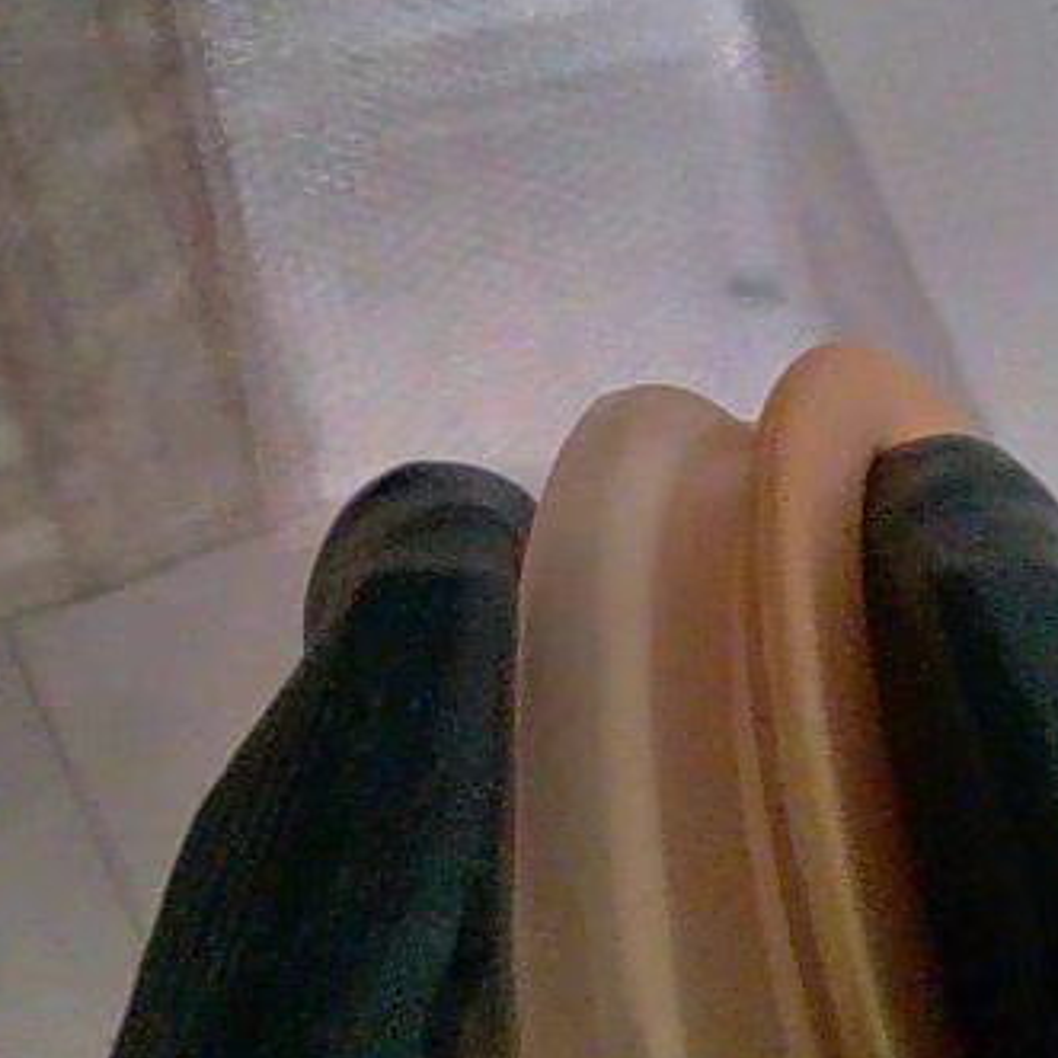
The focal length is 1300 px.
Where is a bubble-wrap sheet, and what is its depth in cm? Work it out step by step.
Position in the image: (497, 129)
Endpoints: (239, 221), (777, 126)
Span in the image = √((777 − 239)² + (221 − 126)²) = 546 px
Real span ≈ 28.0 cm
Distance = focal length × real span ÷ span in the image = 1300 × 28.0 ÷ 546 = 66.7 cm
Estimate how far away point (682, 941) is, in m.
0.06
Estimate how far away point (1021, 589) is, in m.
0.07
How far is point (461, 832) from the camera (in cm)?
6.0
